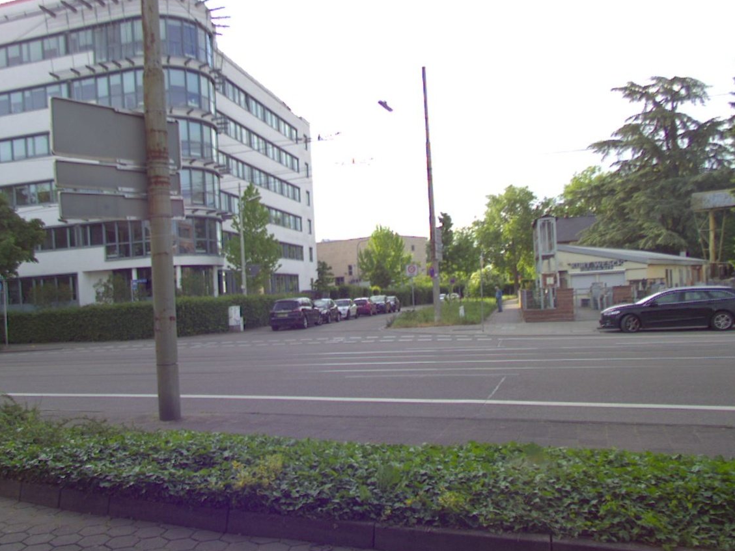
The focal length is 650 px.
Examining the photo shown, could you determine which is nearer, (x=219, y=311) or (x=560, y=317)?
(x=560, y=317)

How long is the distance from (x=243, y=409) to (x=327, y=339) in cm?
1618

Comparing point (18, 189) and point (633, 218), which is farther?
point (633, 218)

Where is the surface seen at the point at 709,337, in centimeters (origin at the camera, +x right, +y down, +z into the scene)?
(1019, 183, 2067)

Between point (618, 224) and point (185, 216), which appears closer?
point (185, 216)

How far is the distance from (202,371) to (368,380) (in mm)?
5334

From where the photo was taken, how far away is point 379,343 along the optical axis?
77.7ft

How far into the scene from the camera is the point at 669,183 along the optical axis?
73.6m

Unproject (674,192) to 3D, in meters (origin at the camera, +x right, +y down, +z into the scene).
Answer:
(33.19, -8.70, 75.39)

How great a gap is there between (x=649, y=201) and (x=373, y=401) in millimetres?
68016

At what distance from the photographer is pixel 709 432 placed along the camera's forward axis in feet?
24.3

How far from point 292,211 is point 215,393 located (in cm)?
5649

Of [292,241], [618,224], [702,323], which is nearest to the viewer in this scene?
[702,323]

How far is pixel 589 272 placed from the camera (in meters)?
44.0

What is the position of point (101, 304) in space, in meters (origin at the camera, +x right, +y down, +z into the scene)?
(-16.00, 1.67, 37.54)

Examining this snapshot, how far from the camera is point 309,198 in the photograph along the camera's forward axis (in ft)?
244

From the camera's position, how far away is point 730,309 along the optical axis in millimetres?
23694

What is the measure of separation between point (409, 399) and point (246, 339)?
20.3 m

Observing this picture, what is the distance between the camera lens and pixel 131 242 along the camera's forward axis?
40.3m

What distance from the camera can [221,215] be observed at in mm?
42620

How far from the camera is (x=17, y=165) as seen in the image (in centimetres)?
4203

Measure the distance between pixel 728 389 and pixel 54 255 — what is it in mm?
40605

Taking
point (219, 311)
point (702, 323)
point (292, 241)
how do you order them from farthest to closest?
1. point (292, 241)
2. point (219, 311)
3. point (702, 323)
